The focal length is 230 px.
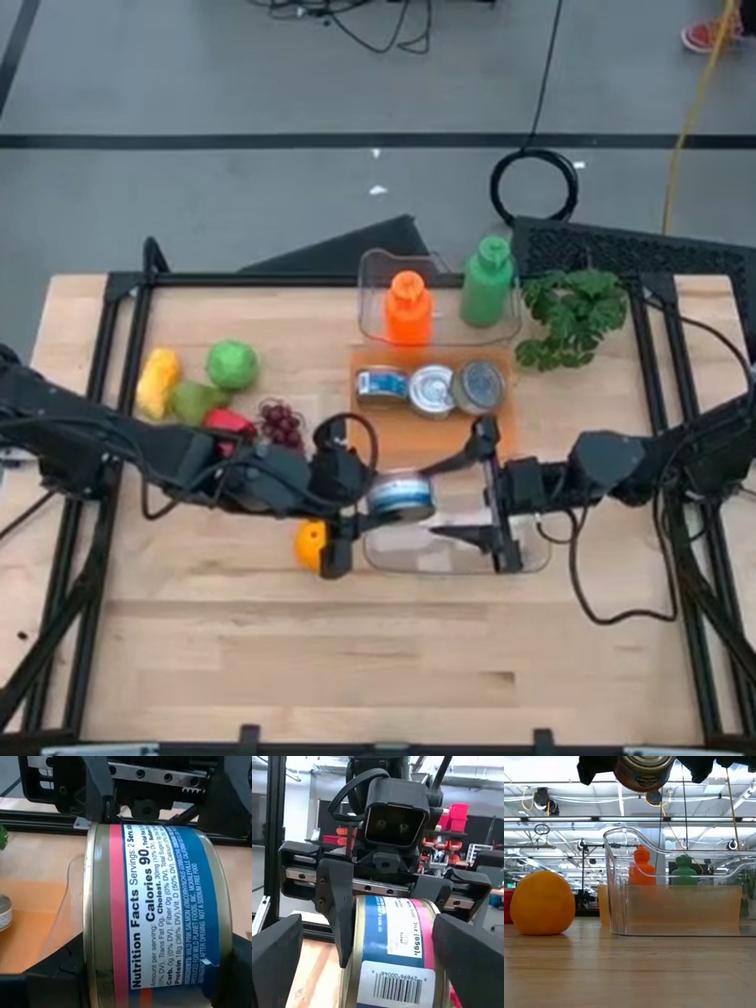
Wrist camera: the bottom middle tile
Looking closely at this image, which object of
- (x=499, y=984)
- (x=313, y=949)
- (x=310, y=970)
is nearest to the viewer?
(x=499, y=984)

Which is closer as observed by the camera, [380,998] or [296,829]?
[380,998]

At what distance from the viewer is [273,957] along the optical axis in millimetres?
68

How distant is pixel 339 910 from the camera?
138 mm

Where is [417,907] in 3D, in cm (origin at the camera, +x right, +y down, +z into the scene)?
(2.2, 1.4, 13.2)

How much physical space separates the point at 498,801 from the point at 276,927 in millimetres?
5446

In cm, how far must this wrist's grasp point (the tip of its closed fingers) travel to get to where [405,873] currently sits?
9.1

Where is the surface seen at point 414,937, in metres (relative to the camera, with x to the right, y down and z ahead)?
(0.017, 0.027, 0.115)

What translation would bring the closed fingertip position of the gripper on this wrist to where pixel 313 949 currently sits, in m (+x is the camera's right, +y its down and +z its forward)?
(-0.154, 0.147, 0.428)

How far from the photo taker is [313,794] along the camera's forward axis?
4.60 m

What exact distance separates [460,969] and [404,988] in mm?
27

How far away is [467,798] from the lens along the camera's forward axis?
4701mm

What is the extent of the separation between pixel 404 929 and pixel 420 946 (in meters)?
0.01

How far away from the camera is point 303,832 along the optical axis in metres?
4.61

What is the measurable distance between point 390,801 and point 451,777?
16.416 feet

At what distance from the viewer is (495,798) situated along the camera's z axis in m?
4.74

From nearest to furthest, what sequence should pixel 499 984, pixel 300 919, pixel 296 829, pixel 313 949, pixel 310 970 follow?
pixel 499 984, pixel 300 919, pixel 310 970, pixel 313 949, pixel 296 829

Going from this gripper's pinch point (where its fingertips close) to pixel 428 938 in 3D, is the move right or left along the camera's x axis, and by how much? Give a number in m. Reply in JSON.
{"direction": "right", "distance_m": 0.030}

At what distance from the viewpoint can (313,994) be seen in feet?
1.31

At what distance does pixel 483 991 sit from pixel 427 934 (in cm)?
4.2

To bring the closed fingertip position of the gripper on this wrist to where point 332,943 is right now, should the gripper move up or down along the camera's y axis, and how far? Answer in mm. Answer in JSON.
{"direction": "down", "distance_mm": 143}

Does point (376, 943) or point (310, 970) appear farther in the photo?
point (310, 970)

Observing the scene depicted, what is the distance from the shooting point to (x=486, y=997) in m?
0.08

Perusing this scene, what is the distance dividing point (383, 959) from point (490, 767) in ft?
17.48

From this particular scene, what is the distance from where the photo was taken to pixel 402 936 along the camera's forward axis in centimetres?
11.5

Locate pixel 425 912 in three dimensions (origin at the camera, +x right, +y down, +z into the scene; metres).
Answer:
(0.025, 0.017, 0.129)

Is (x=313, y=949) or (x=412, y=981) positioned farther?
(x=313, y=949)
